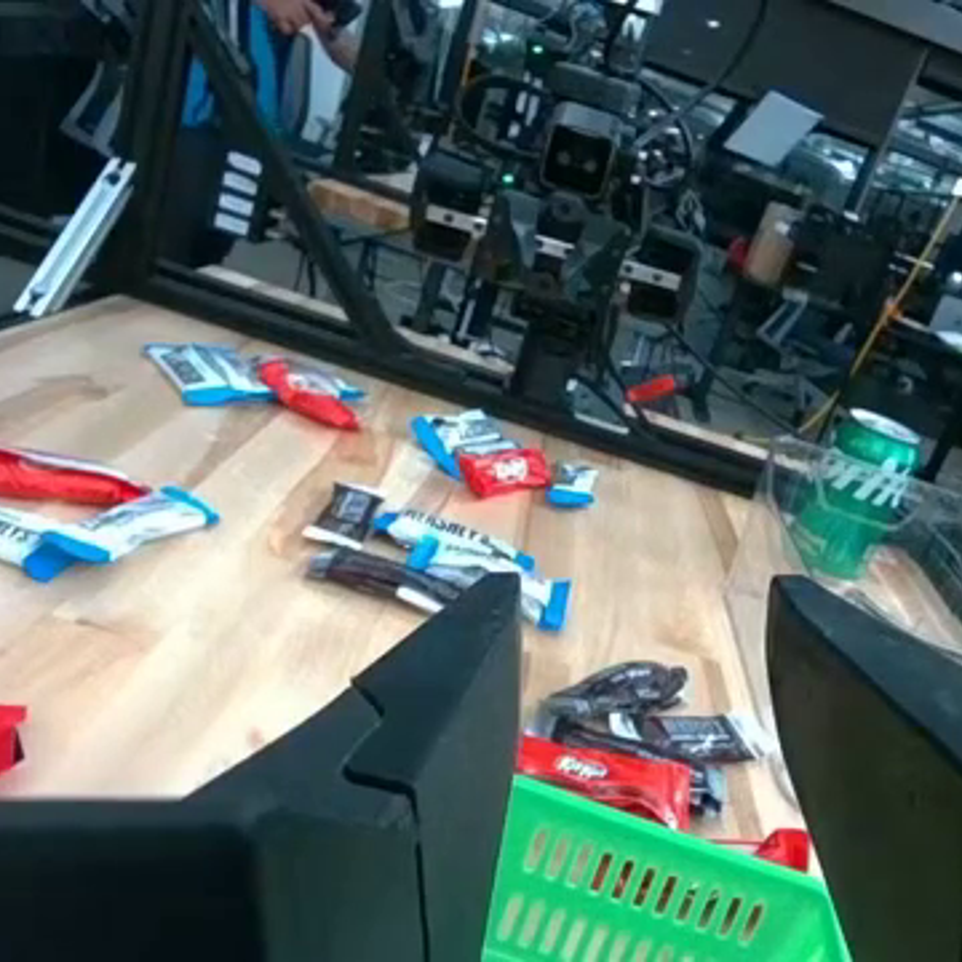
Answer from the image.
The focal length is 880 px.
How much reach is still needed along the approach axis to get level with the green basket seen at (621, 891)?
10.9 centimeters
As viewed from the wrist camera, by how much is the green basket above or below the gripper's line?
Down 15.7 centimeters
